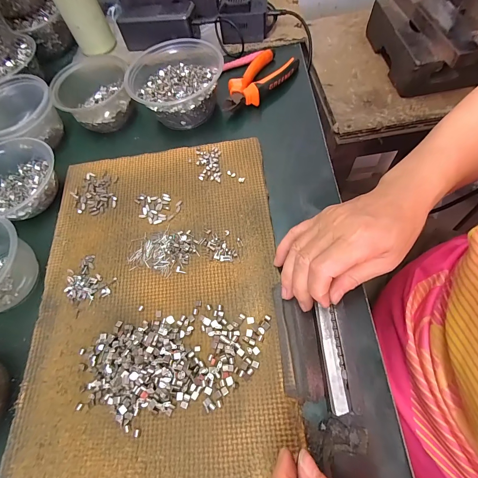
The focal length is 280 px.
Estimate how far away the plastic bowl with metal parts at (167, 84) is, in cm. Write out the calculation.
Opposite edges: (124, 77), (219, 77)
Actual span across the line of sight ≈ 13.9 cm
Apparent span = 219 - 124 = 95 px
Depth = focal length · actual span / apparent span = 280 · 13.9 / 95 = 41.0 cm
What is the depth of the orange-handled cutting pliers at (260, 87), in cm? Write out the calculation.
Opposite edges: (232, 111), (292, 57)
Actual span across the line of sight ≈ 12.2 cm
Apparent span = √((292 - 232)² + (111 - 57)²) = 81 px
Depth = focal length · actual span / apparent span = 280 · 12.2 / 81 = 42.2 cm
